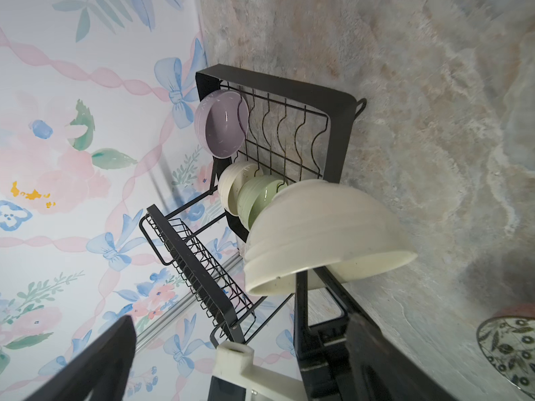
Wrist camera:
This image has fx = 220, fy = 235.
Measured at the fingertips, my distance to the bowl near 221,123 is 0.383 metres.
